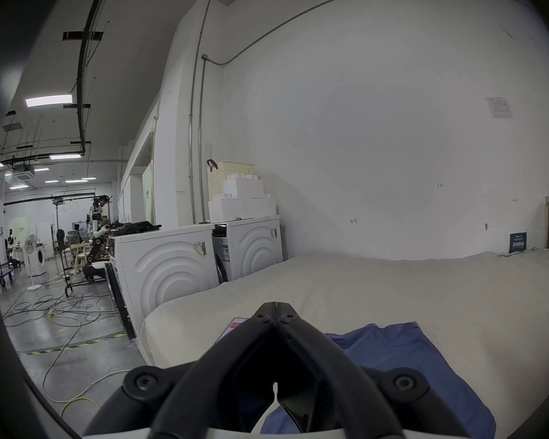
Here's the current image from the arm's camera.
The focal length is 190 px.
Operator: Say the depth of the spot at pixel <373, 146>. I need it in m. Answer in a sentence.
Robot: The spot at pixel <373, 146> sits 1.15 metres from the camera.
Operator: So how far away from us is the spot at pixel <323, 67> in this picture (m)? Answer in a sentence.
Robot: From where the picture was taken, the spot at pixel <323, 67> is about 1.28 metres away.
Operator: I'd like the distance from the camera to the spot at pixel <343, 88>. I need it in m. Answer in a sentence.
Robot: The distance from the camera to the spot at pixel <343, 88> is 1.21 metres.
Operator: What distance separates the spot at pixel <341, 113> from the camera (m)? Answer in a sentence.
Robot: The spot at pixel <341, 113> has a depth from the camera of 1.26 metres.
Operator: Depth reading at the spot at pixel <374, 102> (m)? Answer in a sentence.
Robot: The spot at pixel <374, 102> sits 1.09 metres from the camera.
